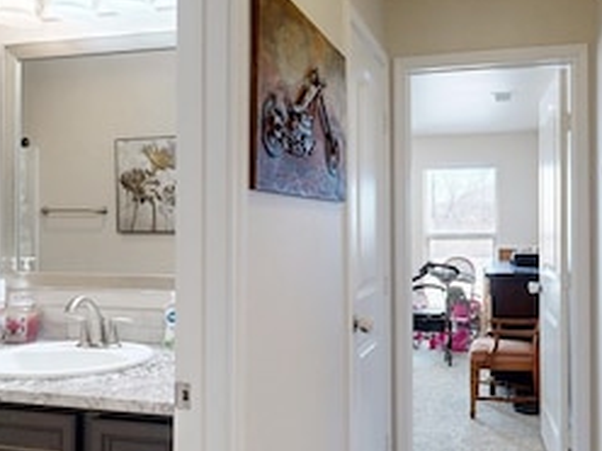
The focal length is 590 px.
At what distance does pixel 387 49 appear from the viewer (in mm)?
2838

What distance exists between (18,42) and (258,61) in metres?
1.36

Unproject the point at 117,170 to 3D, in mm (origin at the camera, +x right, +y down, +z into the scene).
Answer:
(-643, -199, 2260)

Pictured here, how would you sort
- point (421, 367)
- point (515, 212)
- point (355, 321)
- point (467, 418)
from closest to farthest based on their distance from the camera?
1. point (355, 321)
2. point (467, 418)
3. point (421, 367)
4. point (515, 212)

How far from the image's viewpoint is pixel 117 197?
2.26 metres

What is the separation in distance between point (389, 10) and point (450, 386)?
3028 mm

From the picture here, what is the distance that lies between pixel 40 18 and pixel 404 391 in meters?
2.19

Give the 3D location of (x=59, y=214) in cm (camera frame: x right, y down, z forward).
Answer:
(-86, -4, 231)

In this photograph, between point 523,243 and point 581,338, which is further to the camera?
point 523,243

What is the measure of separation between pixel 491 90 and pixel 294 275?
3686 mm

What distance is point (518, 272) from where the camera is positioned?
4030mm

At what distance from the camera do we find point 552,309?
2971 mm

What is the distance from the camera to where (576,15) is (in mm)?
2545

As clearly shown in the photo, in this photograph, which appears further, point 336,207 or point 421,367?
point 421,367

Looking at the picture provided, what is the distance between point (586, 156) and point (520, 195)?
164 inches

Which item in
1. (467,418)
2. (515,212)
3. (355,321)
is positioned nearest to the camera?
(355,321)

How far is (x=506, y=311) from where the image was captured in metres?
4.05

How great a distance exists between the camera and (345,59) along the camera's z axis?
2111 mm

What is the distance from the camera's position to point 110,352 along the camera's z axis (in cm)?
198

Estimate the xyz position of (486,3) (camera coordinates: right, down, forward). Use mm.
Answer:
(887, -1043, 2695)

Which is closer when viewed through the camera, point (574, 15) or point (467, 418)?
point (574, 15)

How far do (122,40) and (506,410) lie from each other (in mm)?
3292

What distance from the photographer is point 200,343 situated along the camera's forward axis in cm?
128
